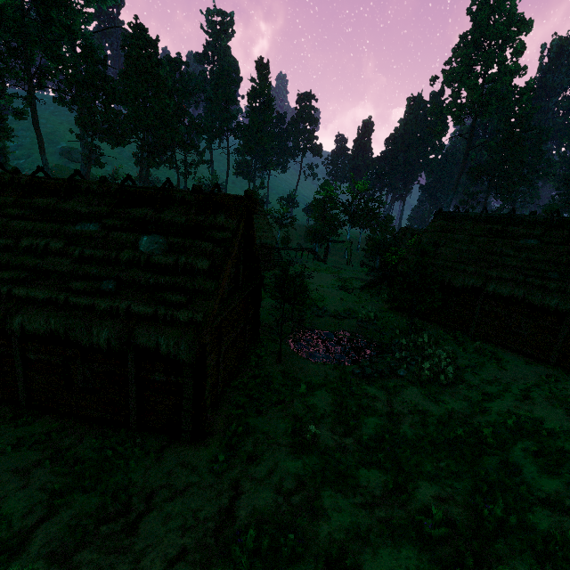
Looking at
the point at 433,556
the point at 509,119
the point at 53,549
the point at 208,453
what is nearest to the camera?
the point at 433,556

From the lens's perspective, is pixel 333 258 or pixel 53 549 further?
pixel 333 258

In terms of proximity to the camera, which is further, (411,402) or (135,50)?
(135,50)

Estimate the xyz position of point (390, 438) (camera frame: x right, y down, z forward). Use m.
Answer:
(3.63, 5.29, 9.81)

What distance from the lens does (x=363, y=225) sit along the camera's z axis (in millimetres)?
62406

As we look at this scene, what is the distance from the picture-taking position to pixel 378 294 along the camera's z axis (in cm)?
2567

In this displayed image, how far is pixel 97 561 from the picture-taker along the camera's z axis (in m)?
5.62

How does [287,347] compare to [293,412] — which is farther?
[287,347]

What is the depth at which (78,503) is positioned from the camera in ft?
22.5

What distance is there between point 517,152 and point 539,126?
40.4ft

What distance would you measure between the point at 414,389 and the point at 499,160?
68295 millimetres

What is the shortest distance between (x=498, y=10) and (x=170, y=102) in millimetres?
70882

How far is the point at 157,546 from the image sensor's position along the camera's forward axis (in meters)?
5.88

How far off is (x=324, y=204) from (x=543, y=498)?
5727 centimetres

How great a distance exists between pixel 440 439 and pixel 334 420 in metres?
3.48

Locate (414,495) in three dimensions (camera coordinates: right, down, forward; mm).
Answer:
(3160, 5136, 6949)

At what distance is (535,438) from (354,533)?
266 inches

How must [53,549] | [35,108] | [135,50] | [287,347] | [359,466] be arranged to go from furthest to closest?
1. [135,50]
2. [35,108]
3. [287,347]
4. [359,466]
5. [53,549]

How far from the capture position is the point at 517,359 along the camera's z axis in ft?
50.2

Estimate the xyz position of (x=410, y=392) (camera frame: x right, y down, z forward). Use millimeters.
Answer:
(5759, 4939, 13117)

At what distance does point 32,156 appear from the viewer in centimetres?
6781

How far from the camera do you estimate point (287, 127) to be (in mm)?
69062

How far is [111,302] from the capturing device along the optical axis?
28.4 feet
